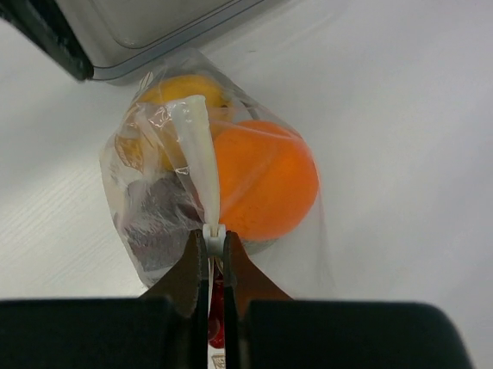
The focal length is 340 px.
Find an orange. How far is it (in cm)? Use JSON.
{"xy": [267, 181], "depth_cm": 18.2}
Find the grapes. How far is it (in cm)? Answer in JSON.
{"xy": [157, 219], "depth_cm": 18.3}
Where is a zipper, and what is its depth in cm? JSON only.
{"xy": [200, 152], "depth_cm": 12.5}
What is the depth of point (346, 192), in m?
0.392
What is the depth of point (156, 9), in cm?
38.5
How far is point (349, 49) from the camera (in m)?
0.409
